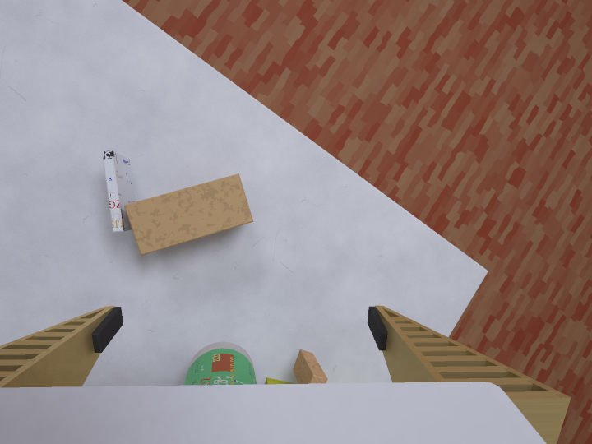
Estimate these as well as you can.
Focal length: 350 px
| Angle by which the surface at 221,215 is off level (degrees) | 0 |
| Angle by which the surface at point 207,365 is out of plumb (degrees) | 0 |
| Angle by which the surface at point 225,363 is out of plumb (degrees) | 0 |
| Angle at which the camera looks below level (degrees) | 79 |
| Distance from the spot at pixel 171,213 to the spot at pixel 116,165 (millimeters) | 54 |
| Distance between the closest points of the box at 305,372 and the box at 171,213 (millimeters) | 128 |
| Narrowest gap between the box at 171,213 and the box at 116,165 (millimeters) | 5 |
